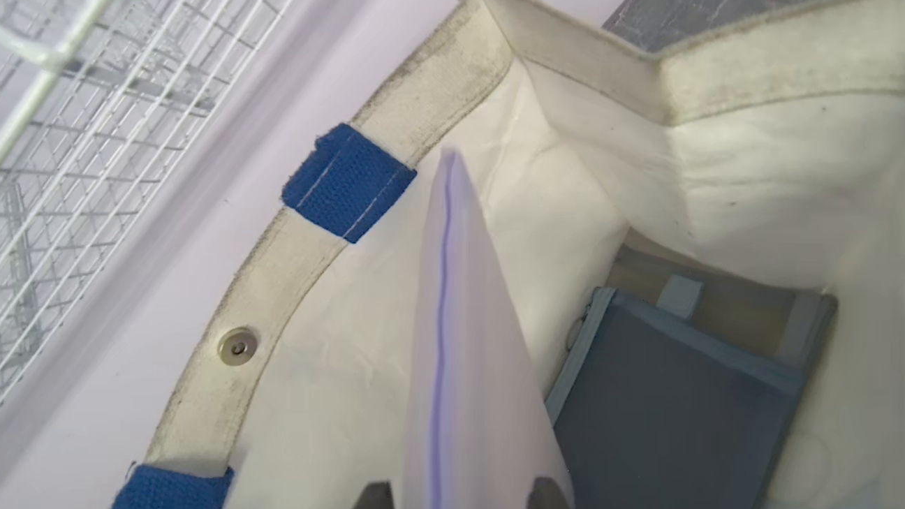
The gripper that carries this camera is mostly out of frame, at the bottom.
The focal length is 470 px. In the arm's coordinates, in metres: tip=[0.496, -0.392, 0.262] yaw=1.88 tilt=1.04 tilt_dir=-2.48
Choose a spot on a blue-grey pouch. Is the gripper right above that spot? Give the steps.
Blue-grey pouch: at (680, 409)
Spot straight below the gripper: (446, 505)
Gap right in the picture: about 0.028 m
Gap up in the picture: about 0.042 m
Picture right, in the arm's axes = (cos(yaw), sin(yaw)) = (cos(1.88), sin(1.88)) = (-0.304, 0.953)
Picture up, in the arm's axes = (-sin(yaw), cos(yaw)) = (-0.953, -0.304)
Move = gap right * picture right + gap up * picture up = 0.028 * (-0.304, 0.953) + 0.042 * (-0.953, -0.304) = (-0.049, 0.014) m
Goal = tip + move = (0.496, -0.392) + (-0.049, 0.014) = (0.447, -0.378) m
Length of the move = sqrt((-0.049)^2 + 0.014^2) = 0.051 m
Lined up (within 0.02 m)? 0.051 >= 0.02, so no
